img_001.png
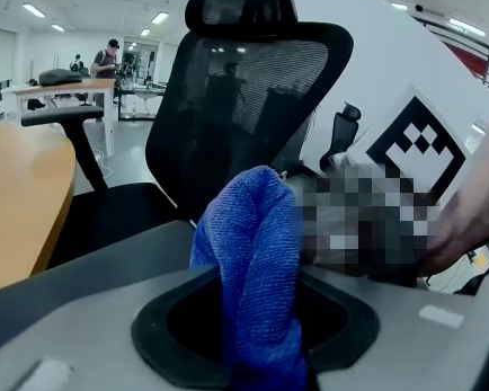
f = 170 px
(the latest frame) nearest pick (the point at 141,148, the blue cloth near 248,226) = the blue cloth near 248,226
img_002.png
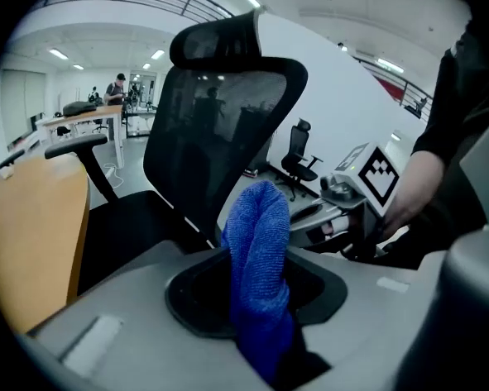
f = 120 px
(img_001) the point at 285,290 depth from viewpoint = 73 mm
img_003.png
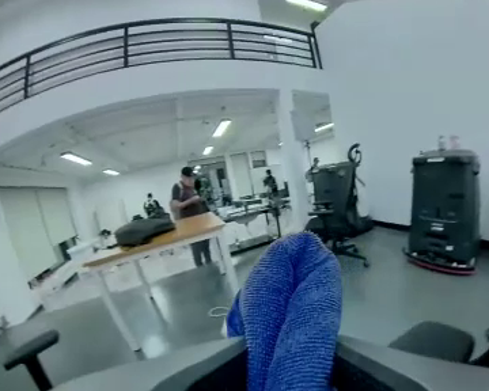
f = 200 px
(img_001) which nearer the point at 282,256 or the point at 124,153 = the point at 282,256
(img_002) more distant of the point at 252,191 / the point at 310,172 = the point at 310,172
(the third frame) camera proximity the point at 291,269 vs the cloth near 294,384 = the cloth near 294,384
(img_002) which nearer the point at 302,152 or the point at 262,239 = the point at 262,239
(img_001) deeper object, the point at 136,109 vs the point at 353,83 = the point at 136,109
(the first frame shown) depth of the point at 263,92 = 286 mm
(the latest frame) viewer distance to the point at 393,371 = 44 mm
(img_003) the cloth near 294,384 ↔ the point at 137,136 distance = 4924 mm
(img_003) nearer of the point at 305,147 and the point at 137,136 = the point at 305,147
